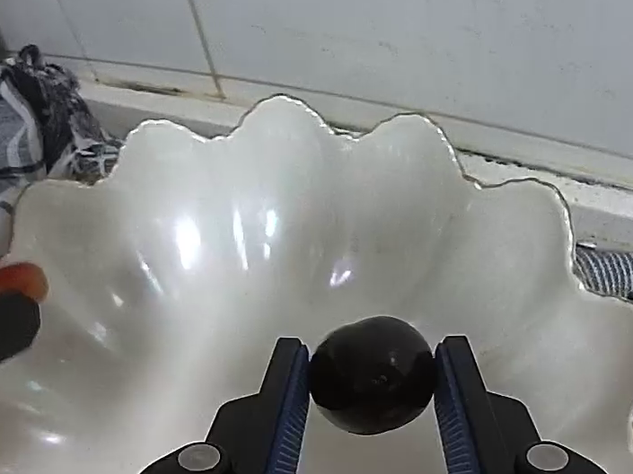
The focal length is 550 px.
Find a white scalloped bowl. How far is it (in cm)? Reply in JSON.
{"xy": [210, 249], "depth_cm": 24.4}
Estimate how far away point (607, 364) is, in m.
0.167
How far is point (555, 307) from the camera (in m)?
0.191
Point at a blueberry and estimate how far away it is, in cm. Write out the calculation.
Pixel: (374, 373)
Opposite edges: (355, 323), (389, 429)
Size in pixels = √((389 - 355)² + (429 - 323)²) = 111 px
Actual size ≈ 2.5 cm
Distance from the camera = focal length × actual size / size in pixels = 550 × 2.5 / 111 = 12.4 cm
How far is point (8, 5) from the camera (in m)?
0.296
